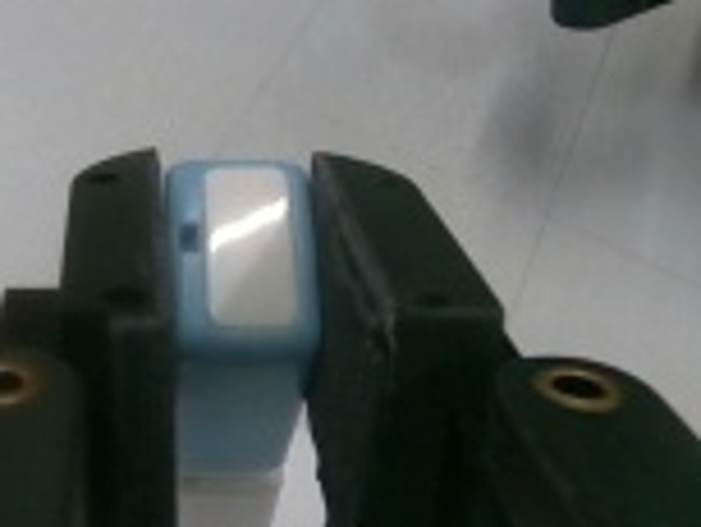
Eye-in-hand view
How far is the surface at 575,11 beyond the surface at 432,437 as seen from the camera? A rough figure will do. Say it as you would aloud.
Seven inches
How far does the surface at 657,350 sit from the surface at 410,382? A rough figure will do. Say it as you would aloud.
Eight inches
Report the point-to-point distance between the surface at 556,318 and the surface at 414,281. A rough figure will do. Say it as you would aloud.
Eight inches
